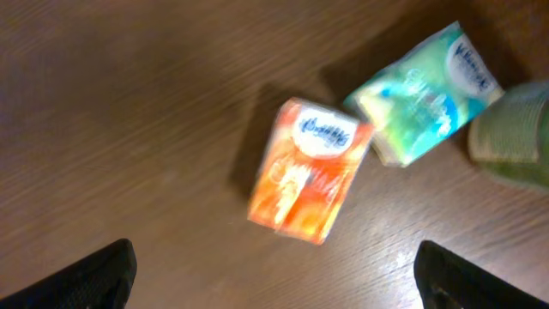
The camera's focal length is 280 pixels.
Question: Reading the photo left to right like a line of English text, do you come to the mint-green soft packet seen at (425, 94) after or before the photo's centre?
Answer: after

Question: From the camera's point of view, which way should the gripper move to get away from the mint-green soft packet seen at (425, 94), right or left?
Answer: left

